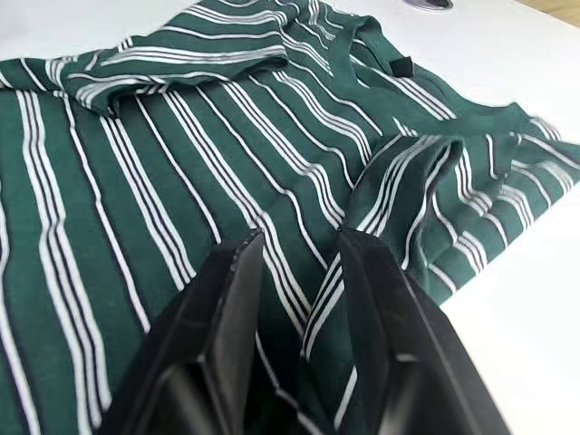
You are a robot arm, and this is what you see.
As for the small black tag at 399,65 and pixel 485,219, the farther away is the small black tag at 399,65.
The distance from pixel 485,219 to pixel 343,128 is 100 mm.
Seen from the camera, pixel 72,194 lies at a depth of 139 mm.
